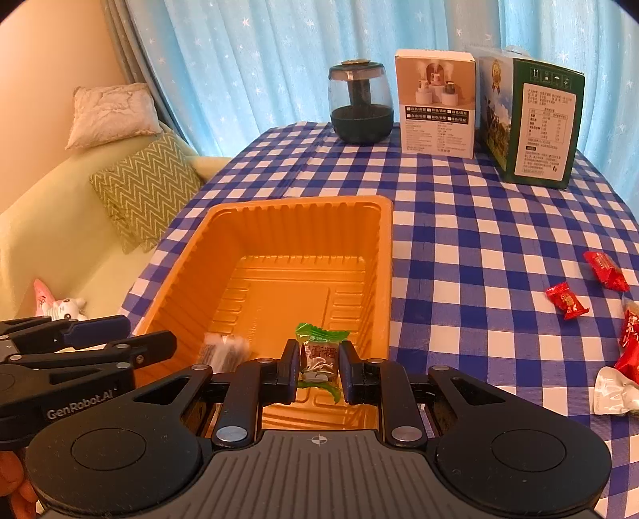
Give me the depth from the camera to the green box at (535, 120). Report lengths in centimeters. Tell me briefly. I'd estimate 29.8 centimetres.
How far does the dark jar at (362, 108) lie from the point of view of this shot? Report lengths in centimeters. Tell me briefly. Roughly 50.6 centimetres from the viewpoint.
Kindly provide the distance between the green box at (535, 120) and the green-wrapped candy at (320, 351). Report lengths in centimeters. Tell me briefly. Roughly 43.4 centimetres in a straight line.
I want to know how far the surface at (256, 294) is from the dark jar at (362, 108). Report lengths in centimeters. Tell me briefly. Around 41.6 centimetres, point to point.
